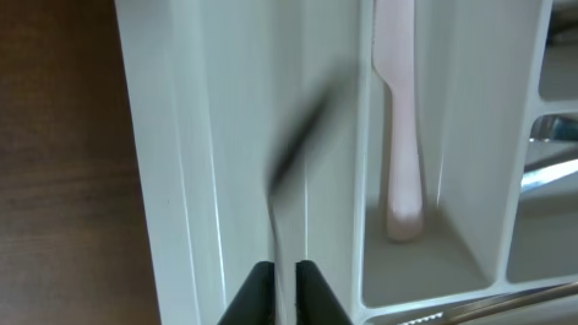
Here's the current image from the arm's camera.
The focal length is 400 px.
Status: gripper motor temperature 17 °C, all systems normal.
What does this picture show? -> It shows a white divided tray with utensils in it on a dark wooden surface, with a dark gripper at the bottom edge and a blurry, slim object in front of the tray.
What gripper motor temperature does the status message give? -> The gripper motor temperature is 17 °C.
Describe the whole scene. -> A white tray with several compartments sits on a dark brown wooden surface. A pale pink utensil handle lies in one compartment, and shiny metal items are in the compartments to the right. Dark gripper tips are at the bottom of the view, with a blurry, slim, dark-ended object extending up from them.
The spot at 367,222 — depth (mm)? Answer in a sentence. -> The z-distance from the camera to the spot at 367,222 is 241 millimeters.
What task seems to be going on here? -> A gripper seems to be putting a slim utensil into a divided tray or taking it out.
